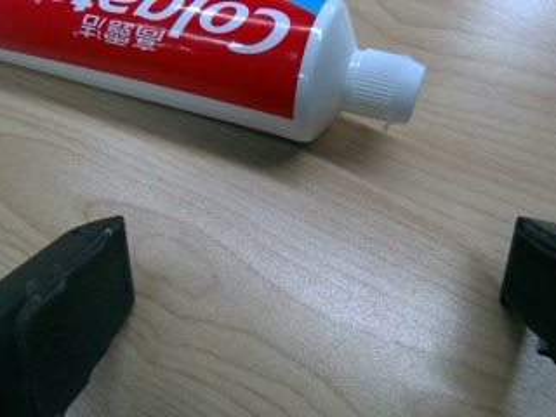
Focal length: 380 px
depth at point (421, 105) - 12.5 centimetres
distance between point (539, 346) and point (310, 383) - 5.7 centimetres
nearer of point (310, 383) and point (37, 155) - Point (310, 383)
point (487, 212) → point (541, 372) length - 4.2 centimetres
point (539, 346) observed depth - 9.1 centimetres
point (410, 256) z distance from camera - 10.2 centimetres
